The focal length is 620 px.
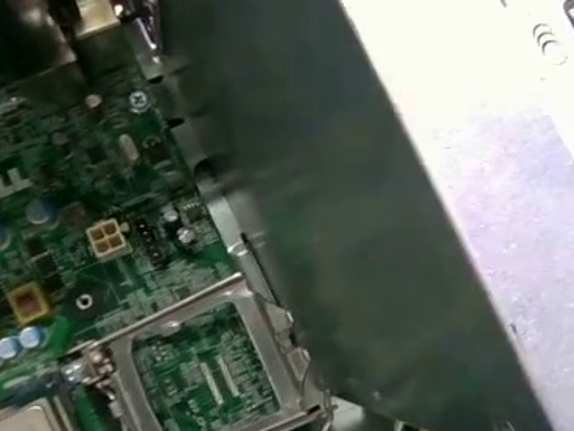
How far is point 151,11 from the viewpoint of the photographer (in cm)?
20.1

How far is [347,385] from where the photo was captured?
6.65 inches

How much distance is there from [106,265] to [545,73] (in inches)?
6.28

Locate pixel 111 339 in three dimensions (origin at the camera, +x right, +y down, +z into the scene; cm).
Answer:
(-5.7, 4.1, 19.9)

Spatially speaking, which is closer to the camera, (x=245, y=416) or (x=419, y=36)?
(x=419, y=36)

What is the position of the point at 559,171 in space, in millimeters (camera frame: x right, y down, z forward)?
(34, -5, 77)

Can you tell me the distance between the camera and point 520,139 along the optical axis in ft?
0.254

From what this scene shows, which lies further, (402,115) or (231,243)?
(231,243)

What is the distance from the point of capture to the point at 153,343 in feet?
0.661

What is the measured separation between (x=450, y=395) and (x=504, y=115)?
4.7 cm

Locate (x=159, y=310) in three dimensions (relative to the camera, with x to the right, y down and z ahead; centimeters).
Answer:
(-4.2, 3.2, 20.4)

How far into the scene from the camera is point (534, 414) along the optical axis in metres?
0.074

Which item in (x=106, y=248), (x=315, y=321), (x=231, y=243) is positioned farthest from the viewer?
(x=231, y=243)

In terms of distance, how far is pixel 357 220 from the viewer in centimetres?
10.6

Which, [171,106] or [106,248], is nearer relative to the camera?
[106,248]

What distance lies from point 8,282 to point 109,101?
0.070 m

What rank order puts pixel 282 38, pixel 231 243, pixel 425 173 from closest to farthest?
1. pixel 425 173
2. pixel 282 38
3. pixel 231 243

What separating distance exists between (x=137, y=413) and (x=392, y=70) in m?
0.156

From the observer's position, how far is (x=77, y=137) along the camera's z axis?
212 millimetres

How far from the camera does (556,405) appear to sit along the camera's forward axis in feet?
0.235

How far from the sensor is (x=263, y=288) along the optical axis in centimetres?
21.6

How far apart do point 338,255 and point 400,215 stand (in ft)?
0.125
